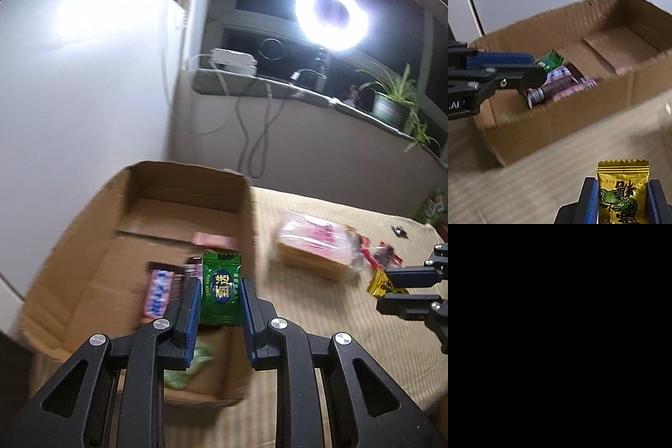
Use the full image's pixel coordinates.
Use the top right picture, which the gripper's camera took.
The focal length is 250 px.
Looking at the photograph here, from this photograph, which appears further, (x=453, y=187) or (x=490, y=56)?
(x=453, y=187)

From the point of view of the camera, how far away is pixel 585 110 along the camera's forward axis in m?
0.235

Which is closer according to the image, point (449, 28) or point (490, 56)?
point (490, 56)

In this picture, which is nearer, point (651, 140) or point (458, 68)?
point (458, 68)

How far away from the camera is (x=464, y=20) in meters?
0.315

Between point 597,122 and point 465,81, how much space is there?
0.505 feet

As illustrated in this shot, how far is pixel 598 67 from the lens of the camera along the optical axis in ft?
1.040

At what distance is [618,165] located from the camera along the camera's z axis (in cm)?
12.0

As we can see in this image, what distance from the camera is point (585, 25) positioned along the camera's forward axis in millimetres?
360

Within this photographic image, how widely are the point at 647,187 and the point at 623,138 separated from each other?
0.137m

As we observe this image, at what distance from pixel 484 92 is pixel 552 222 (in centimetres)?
12.2

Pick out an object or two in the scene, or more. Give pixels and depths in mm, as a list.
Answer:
- yellow candy packet (622, 203): 108 mm
- striped tablecloth (537, 174): 234 mm
- box (657, 59): 220 mm

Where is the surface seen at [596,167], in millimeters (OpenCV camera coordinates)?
(33, 52, 226)

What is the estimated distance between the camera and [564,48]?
0.364 meters

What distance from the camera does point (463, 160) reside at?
26.4 centimetres

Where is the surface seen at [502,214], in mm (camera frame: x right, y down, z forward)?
(-57, 93, 212)

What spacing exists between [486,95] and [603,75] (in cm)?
18.3

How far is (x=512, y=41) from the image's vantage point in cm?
33.6
